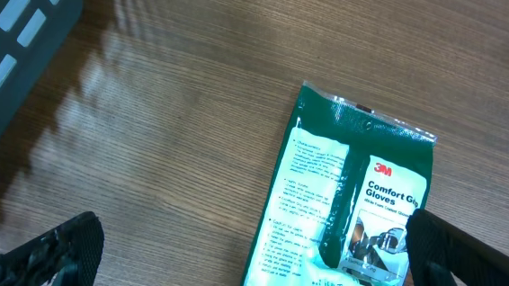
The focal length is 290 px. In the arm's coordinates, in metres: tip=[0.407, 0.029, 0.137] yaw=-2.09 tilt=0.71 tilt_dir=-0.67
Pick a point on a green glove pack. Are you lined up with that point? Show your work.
Green glove pack: at (351, 182)
Spot straight below the gripper: (230, 209)
Error right in the picture ≈ 0.098 m
Error up in the picture ≈ 0.022 m
Picture right, in the arm's axes = (cos(yaw), sin(yaw)) = (cos(-2.09), sin(-2.09)) = (-0.496, -0.868)
Picture up, in the arm's axes = (-sin(yaw), cos(yaw)) = (0.868, -0.496)
Move = error right * picture right + error up * picture up = 0.098 * (-0.496, -0.868) + 0.022 * (0.868, -0.496) = (-0.030, -0.096) m
New position = tip + move = (0.407, 0.029) + (-0.030, -0.096) = (0.377, -0.067) m
Length of the move = sqrt((-0.030)^2 + (-0.096)^2) = 0.101 m
Lined up (within 0.02 m)? 0.101 >= 0.02, so no
